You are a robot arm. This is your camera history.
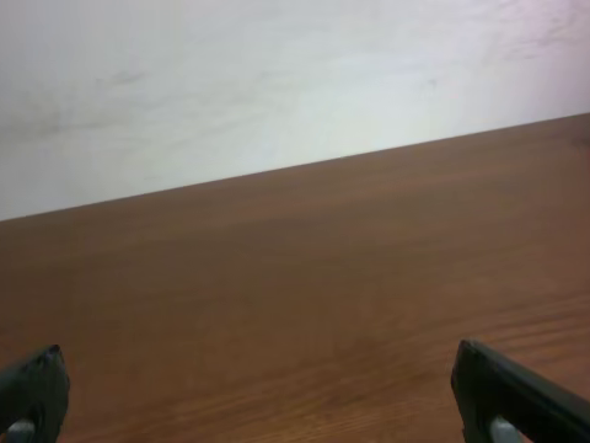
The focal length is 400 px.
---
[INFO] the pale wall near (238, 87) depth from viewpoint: 565 millimeters
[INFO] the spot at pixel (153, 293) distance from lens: 389 millimeters
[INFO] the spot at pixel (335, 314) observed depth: 351 millimeters
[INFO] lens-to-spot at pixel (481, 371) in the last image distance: 86 millimeters
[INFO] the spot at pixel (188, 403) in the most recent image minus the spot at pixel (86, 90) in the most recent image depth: -233 millimeters
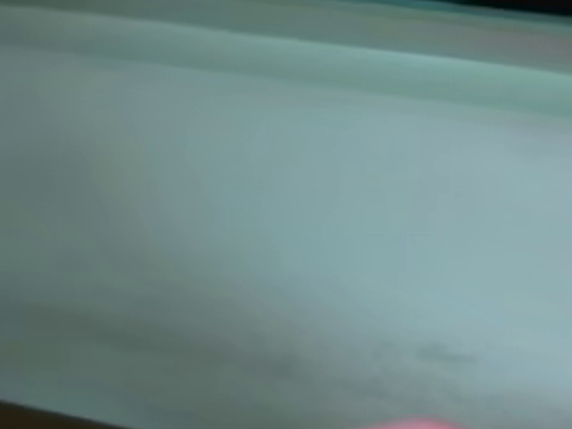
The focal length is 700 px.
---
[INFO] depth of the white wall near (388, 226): 416 millimeters
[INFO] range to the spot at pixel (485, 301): 428 millimeters
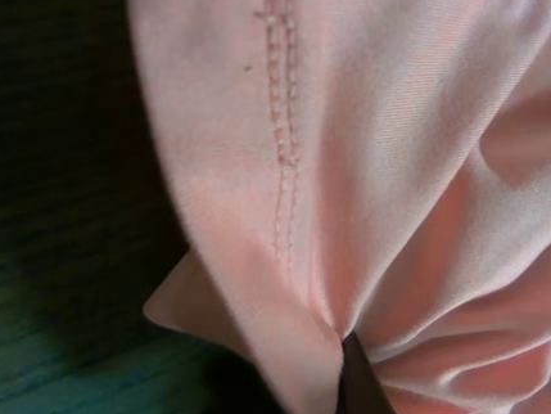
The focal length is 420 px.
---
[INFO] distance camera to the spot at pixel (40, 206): 78 millimeters
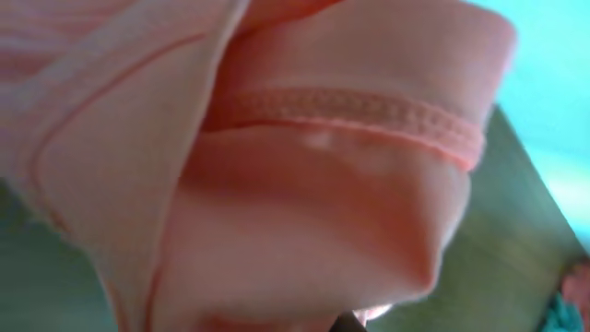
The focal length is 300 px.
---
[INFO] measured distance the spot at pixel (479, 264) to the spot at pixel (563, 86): 228 millimeters
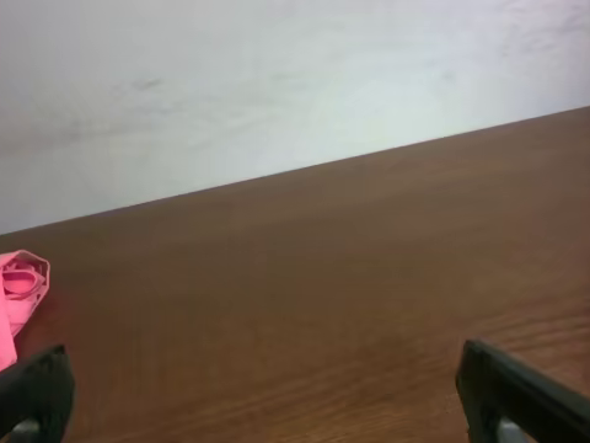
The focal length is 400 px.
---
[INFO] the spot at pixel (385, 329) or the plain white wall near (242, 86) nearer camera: the spot at pixel (385, 329)
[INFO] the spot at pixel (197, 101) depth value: 560 millimeters
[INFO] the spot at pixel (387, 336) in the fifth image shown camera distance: 324 millimeters
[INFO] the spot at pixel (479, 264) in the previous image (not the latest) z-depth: 382 millimeters
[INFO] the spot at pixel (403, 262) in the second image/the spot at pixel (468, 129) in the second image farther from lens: the spot at pixel (403, 262) in the second image
